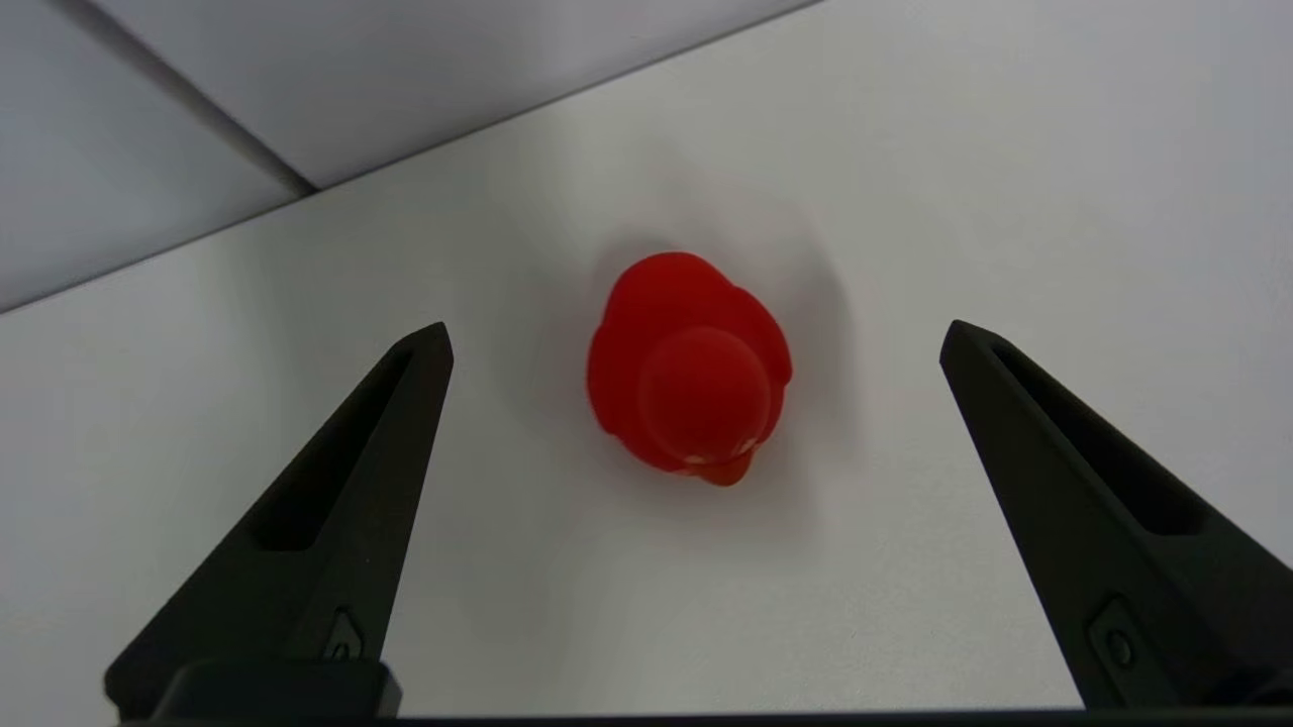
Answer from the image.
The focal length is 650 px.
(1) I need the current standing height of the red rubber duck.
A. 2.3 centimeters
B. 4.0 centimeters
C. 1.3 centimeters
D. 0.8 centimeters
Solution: B
